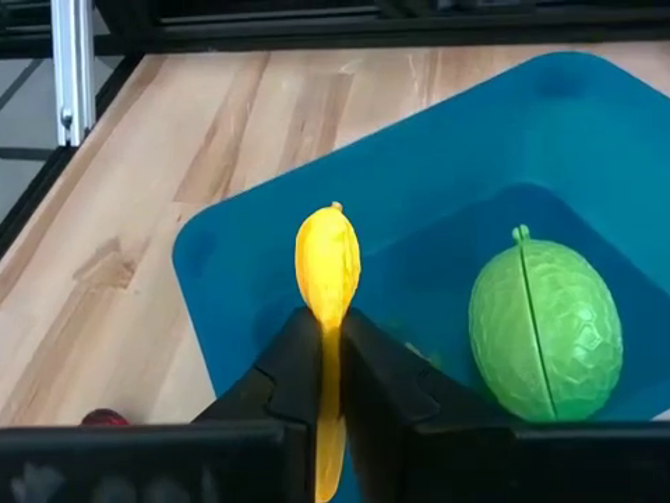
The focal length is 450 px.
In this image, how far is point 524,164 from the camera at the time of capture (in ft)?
0.75

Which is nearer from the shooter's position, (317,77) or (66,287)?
(66,287)

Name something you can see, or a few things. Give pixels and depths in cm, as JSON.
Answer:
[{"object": "long yellow fruit", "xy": [327, 280], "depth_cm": 9.9}, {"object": "teal tub", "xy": [253, 239], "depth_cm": 18.5}, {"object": "green ribbed fruit", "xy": [545, 329], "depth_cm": 15.2}]

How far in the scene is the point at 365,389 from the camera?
81mm

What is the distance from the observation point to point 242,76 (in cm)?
32.8

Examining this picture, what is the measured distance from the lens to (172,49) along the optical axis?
356 millimetres

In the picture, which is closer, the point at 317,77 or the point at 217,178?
the point at 217,178

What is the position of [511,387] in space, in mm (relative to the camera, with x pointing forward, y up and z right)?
(157, -45, 58)

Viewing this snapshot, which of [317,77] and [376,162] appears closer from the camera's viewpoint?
[376,162]

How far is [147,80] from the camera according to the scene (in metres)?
0.34

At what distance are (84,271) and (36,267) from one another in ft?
0.11

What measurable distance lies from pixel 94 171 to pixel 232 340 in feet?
0.62

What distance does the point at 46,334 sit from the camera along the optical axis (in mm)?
224

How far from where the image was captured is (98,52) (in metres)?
0.36

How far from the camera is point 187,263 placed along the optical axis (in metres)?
0.16

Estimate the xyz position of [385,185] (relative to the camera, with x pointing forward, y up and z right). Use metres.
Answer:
(0.200, 0.029, 0.022)

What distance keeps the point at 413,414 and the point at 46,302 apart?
9.54 inches

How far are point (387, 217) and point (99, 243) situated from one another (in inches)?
6.59
